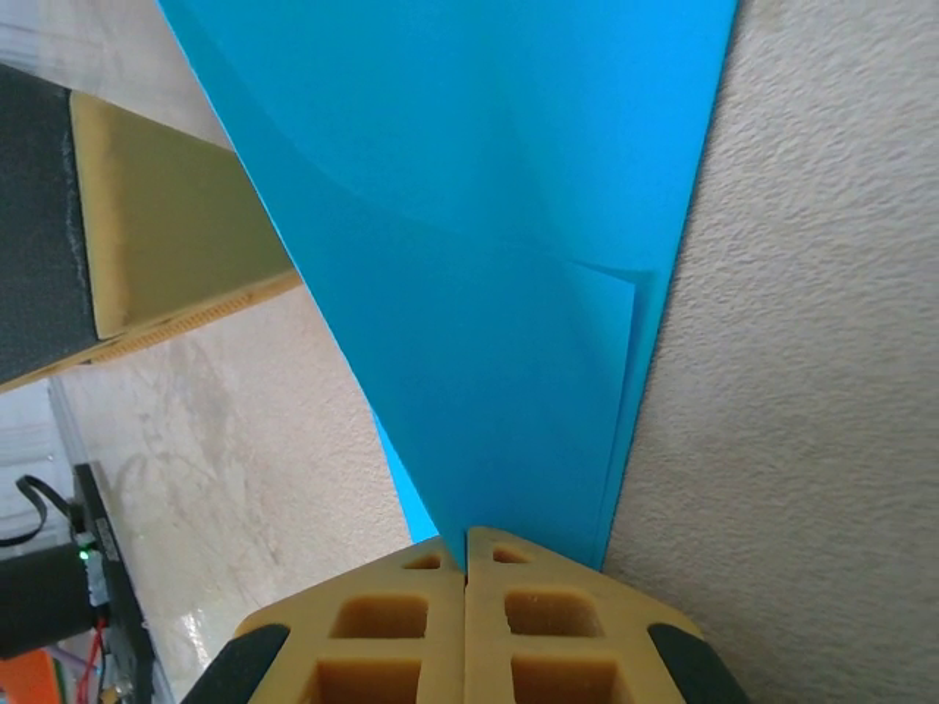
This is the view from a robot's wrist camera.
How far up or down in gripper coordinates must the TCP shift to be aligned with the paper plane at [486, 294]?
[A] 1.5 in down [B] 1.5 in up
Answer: B
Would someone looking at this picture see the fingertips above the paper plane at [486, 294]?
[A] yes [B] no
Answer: B
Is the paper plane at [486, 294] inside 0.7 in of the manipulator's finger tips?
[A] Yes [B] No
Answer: B
